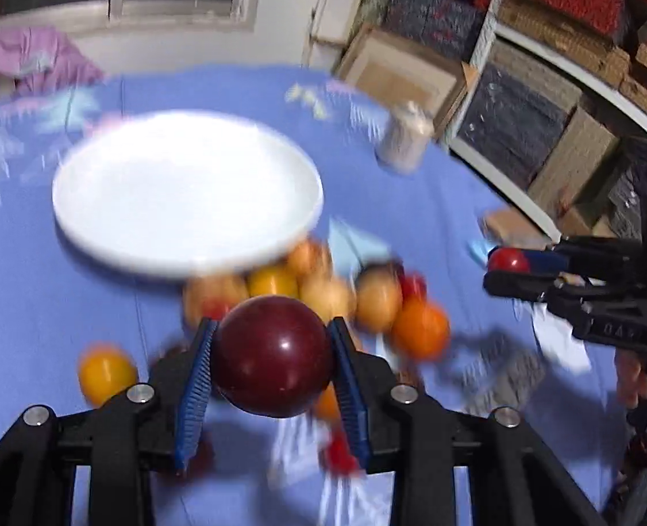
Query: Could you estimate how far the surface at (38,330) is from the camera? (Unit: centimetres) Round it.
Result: 19cm.
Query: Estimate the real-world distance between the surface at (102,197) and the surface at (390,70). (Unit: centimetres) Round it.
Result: 142cm.
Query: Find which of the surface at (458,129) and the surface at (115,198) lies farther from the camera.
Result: The surface at (458,129).
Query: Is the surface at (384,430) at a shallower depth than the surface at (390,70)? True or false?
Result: True.
